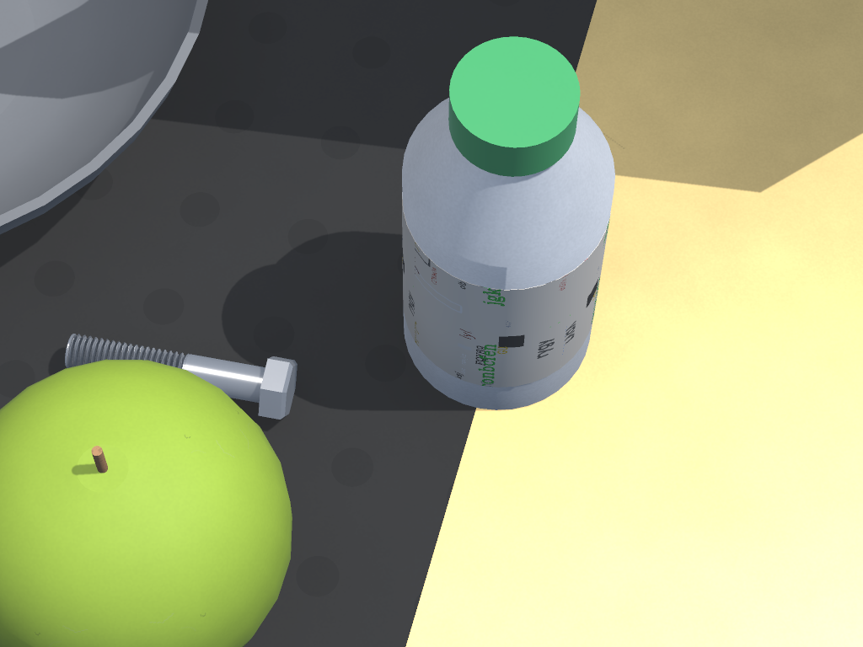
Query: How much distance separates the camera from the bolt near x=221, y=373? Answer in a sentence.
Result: The image puts the bolt near x=221, y=373 at a depth of 59.0cm.
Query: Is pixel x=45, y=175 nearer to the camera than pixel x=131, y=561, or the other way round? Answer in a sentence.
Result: Of the two, pixel x=131, y=561 and pixel x=45, y=175, the one nearest the camera is pixel x=131, y=561.
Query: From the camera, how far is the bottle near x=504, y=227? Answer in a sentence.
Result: The bottle near x=504, y=227 sits 51.8cm from the camera.
